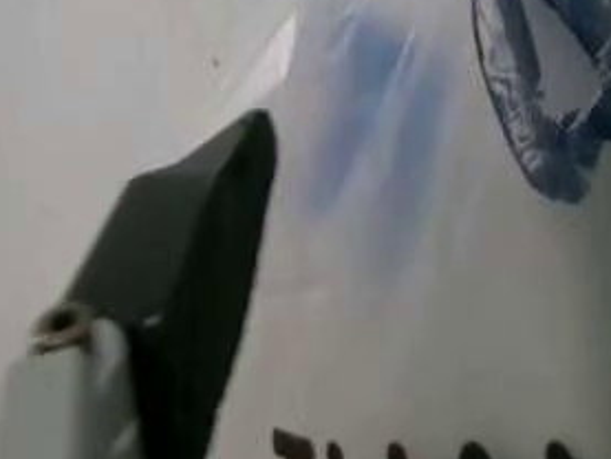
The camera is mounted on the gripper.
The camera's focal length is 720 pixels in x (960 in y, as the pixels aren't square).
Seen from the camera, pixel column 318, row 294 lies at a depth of 20.7 centimetres.
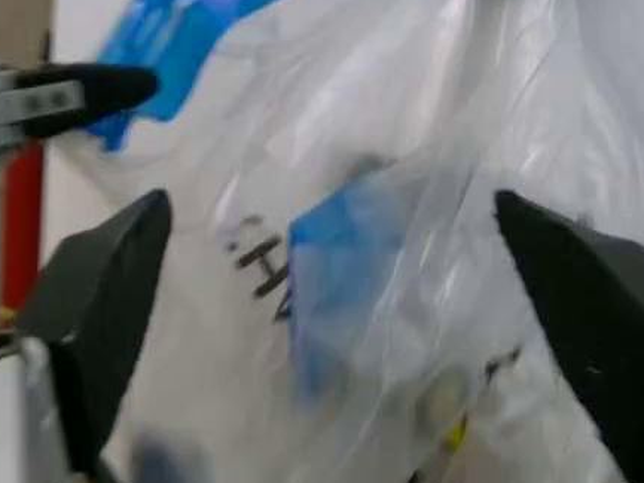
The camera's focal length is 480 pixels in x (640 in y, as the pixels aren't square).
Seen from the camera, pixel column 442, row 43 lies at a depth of 32.2 centimetres.
